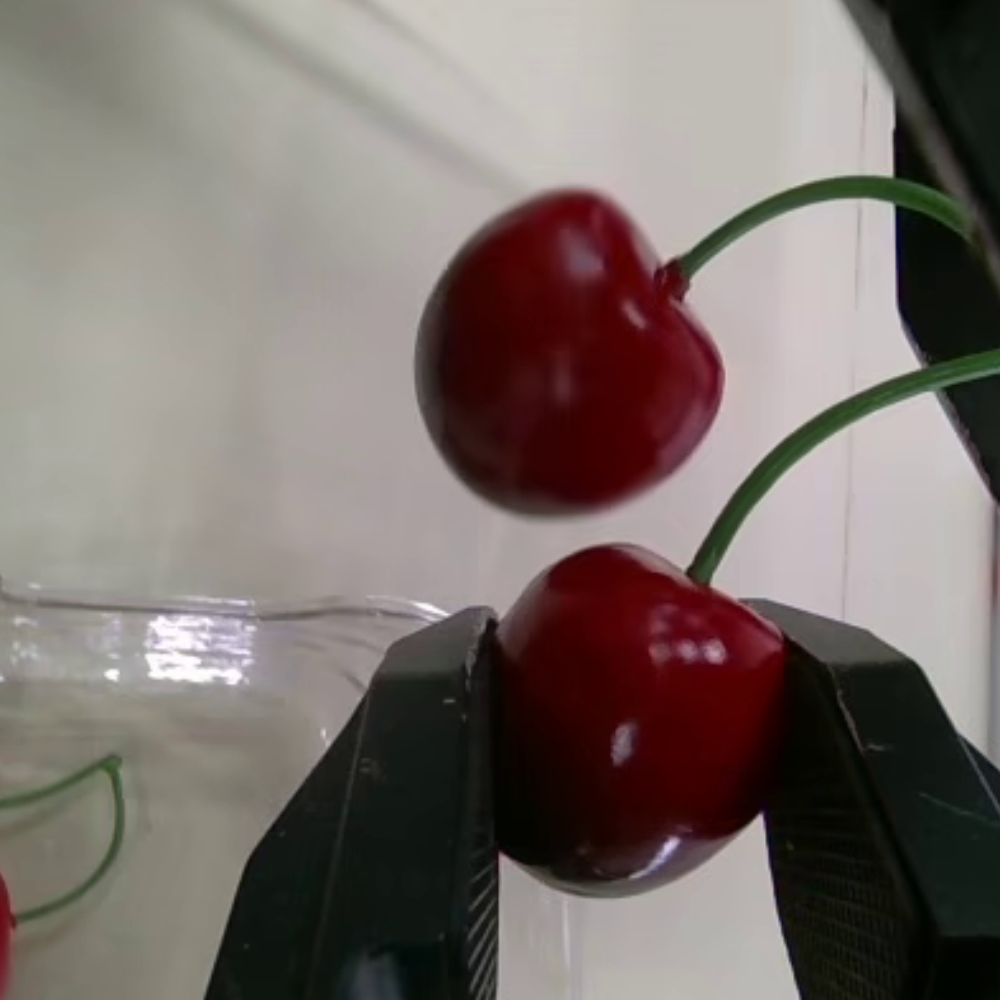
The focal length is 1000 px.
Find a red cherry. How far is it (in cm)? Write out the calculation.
Position in the image: (566, 362)
Endpoints: (491, 226), (627, 497)
Apparent size = sqrt((627 - 491)**2 + (497 - 226)**2) = 303 px
True size ~ 3.0 cm
Distance from the camera = focal length * true size / apparent size = 1000 * 3.0 / 303 = 9.9 cm
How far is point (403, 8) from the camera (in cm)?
28.5
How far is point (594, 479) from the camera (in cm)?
10.2
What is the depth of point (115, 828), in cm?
21.0
